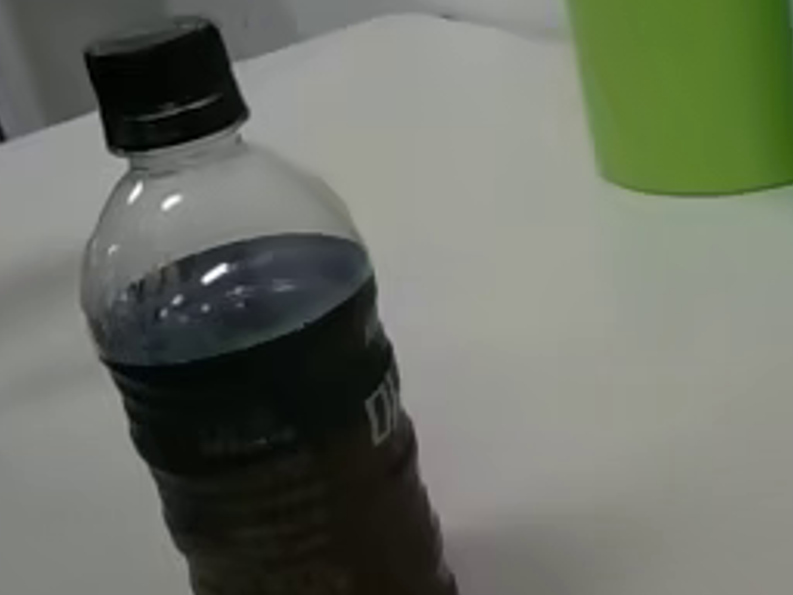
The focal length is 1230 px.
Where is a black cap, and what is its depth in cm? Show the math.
Pixel: (171, 85)
Opposite edges: (99, 104), (230, 66)
Span in pixels = sqrt((230 - 99)^2 + (104 - 66)^2) = 136 px
Physical span ≈ 2.9 cm
Depth = focal length * physical span / span in pixels = 1230 * 2.9 / 136 = 26.2 cm
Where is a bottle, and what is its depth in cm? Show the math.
Pixel: (243, 333)
Opposite edges: (132, 423), (380, 325)
Span in pixels = sqrt((380 - 132)^2 + (423 - 325)^2) = 267 px
Physical span ≈ 6.2 cm
Depth = focal length * physical span / span in pixels = 1230 * 6.2 / 267 = 28.6 cm
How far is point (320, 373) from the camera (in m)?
0.28
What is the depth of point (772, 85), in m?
0.57
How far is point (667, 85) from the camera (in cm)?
57.7
